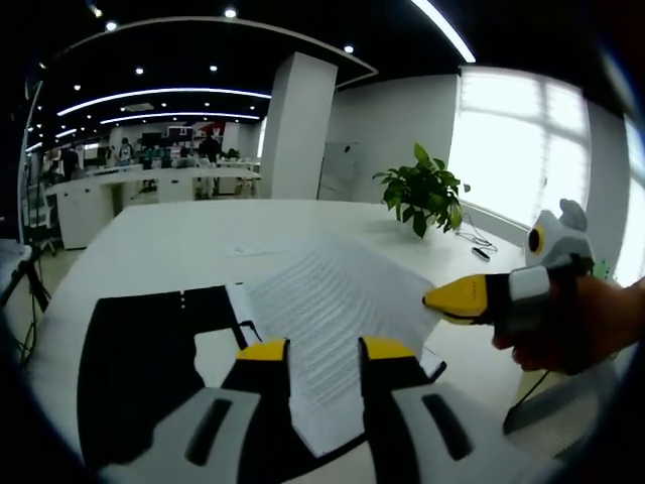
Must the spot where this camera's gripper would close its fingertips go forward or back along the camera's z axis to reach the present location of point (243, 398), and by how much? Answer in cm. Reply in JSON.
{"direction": "back", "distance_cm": 6.5}

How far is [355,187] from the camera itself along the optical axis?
10.830 feet

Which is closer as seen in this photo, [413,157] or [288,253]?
[288,253]

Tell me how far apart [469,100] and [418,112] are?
769mm

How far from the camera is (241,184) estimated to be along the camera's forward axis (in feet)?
14.919

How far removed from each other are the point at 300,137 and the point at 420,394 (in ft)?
9.925

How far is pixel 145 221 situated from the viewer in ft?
1.794

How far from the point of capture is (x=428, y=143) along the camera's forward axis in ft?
7.369

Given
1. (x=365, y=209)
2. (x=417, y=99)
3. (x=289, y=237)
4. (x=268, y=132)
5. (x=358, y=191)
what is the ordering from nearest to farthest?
(x=289, y=237)
(x=365, y=209)
(x=417, y=99)
(x=268, y=132)
(x=358, y=191)

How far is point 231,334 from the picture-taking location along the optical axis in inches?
9.66

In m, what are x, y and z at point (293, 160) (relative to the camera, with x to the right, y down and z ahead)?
(-0.425, -1.113, 2.749)

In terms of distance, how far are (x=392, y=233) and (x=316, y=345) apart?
0.665 metres

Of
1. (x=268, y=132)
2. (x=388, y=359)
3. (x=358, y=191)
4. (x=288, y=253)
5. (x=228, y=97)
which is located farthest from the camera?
(x=228, y=97)

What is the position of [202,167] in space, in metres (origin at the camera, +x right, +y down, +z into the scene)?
(-1.803, -1.088, 2.611)

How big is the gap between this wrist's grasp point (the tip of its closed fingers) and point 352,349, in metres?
0.163

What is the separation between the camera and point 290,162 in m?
2.742

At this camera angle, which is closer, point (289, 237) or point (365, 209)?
point (289, 237)

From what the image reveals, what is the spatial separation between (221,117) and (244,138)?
3.705 ft

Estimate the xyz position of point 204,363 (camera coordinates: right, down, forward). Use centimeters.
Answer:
(-14.2, 14.3, 18.9)

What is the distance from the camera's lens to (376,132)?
2890 mm

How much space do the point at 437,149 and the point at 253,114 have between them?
5906mm

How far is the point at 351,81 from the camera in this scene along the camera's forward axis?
121.12 inches

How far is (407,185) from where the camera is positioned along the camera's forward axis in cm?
80.1

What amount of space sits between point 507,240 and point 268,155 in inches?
124.43

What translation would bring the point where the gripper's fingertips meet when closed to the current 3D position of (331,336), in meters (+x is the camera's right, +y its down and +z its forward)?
(0.005, 0.071, 0.155)

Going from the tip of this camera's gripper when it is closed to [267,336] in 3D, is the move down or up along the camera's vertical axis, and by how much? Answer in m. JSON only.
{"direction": "down", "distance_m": 0.065}

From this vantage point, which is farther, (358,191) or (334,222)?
(358,191)
